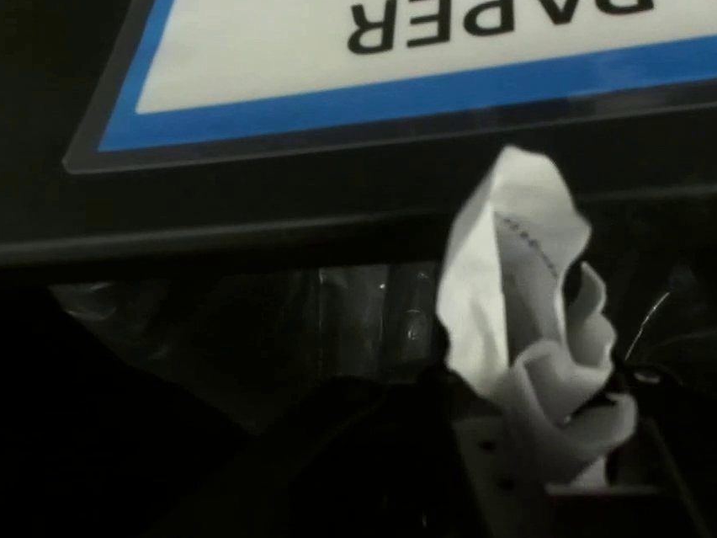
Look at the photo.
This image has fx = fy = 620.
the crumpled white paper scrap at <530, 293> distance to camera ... 4.6 inches
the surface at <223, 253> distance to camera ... 5.7 inches
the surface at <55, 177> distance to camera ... 6.5 inches
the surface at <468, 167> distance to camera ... 5.0 inches
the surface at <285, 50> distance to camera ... 6.3 inches
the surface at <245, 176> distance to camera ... 5.7 inches
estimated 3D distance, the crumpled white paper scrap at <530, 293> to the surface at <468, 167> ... 1.2 inches
